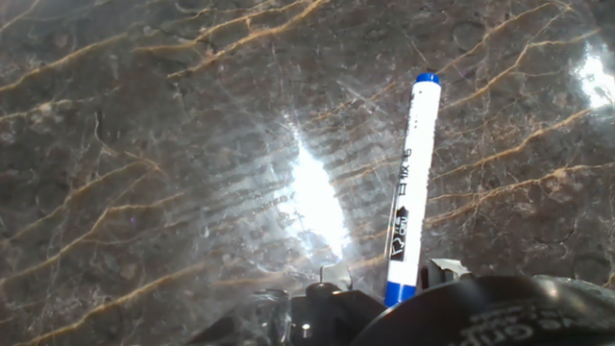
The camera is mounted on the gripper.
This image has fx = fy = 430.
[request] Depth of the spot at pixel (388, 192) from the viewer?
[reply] about 23.7 centimeters
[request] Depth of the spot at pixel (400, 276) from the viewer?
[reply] about 21.6 centimeters
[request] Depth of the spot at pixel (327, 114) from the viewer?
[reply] about 24.7 centimeters
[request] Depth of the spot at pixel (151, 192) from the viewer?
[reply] about 24.2 centimeters
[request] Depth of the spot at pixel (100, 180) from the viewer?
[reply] about 24.4 centimeters
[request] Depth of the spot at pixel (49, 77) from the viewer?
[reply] about 25.8 centimeters
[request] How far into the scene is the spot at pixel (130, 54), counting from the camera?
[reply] about 25.9 centimeters
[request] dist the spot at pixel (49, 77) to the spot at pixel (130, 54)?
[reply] about 4.9 centimeters
